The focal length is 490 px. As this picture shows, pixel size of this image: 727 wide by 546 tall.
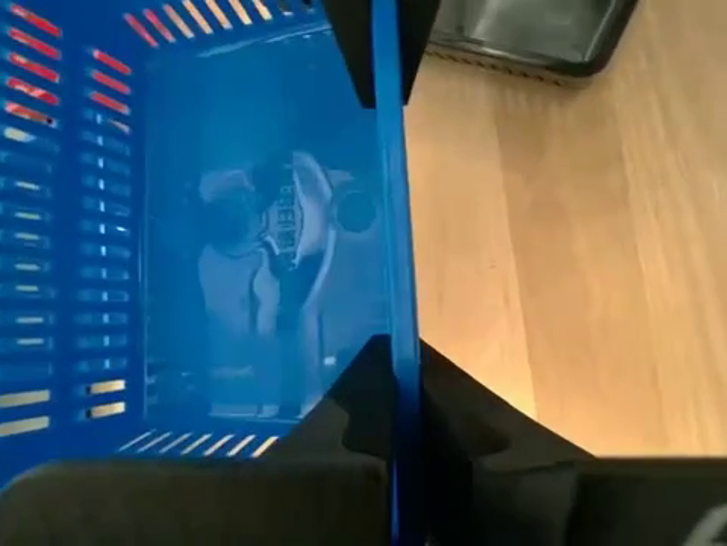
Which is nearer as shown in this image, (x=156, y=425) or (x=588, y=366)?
(x=156, y=425)

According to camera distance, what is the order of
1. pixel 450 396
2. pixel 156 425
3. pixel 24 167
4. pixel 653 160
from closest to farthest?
pixel 450 396
pixel 24 167
pixel 156 425
pixel 653 160

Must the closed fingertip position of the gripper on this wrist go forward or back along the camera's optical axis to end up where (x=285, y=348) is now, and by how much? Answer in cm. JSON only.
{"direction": "forward", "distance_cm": 4.3}

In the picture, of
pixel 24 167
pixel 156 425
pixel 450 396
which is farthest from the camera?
pixel 156 425

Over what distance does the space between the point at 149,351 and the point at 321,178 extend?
8.3 centimetres

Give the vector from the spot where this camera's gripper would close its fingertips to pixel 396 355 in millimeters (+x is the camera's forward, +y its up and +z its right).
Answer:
(-28, 6, -3)

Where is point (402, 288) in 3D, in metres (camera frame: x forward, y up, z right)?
(0.079, -0.003, 0.006)

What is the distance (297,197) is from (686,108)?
15.2 cm

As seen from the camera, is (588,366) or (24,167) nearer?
(24,167)

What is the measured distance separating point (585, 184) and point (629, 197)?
17 mm

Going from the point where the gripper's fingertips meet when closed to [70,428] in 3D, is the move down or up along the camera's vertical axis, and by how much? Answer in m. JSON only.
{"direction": "down", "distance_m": 0.025}

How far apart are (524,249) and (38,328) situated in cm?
18.0

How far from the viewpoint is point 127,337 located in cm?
16.2

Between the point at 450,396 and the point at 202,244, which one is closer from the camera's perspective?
the point at 450,396

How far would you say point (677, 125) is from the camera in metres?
0.189

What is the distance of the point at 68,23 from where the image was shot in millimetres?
160

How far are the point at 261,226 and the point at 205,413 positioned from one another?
0.063 metres

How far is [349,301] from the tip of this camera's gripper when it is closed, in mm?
43

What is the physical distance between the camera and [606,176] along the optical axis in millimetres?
199

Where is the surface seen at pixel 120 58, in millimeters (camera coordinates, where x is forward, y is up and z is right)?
(169, 75, -85)

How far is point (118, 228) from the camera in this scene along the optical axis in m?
0.164

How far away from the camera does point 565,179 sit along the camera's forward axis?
0.207 meters

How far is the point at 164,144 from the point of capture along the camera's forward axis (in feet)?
0.571

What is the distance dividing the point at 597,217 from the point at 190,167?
0.520 ft

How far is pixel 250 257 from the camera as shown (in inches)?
6.31

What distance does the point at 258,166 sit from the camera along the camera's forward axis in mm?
163

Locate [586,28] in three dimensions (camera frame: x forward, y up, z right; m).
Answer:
(0.204, 0.101, 0.092)
